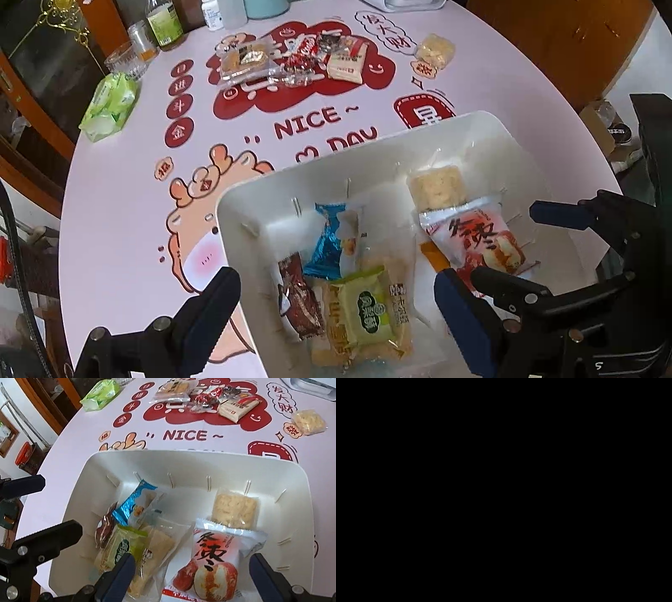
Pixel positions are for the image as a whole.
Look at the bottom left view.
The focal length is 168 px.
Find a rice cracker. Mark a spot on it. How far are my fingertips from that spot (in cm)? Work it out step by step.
Where the fingertips would meet: at (193, 555), depth ≈ 12.9 cm
Rice cracker: at (235, 507), depth ≈ 22.4 cm
Forward = object depth − fingertip depth = 22.4 − 12.9 = 9.5 cm
Right of the fingertips ≈ 5.8 cm
Down from the fingertips ≈ -3.9 cm
Distance = √(forward² + right² + down²) = √(9.5² + 5.8² + (-3.9)²) = 11.8 cm
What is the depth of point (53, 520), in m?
0.297
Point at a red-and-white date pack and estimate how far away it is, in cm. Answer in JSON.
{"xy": [208, 567], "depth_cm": 15.0}
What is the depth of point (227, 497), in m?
0.234
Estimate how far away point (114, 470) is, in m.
0.262
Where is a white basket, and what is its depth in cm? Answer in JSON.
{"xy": [296, 496], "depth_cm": 19.0}
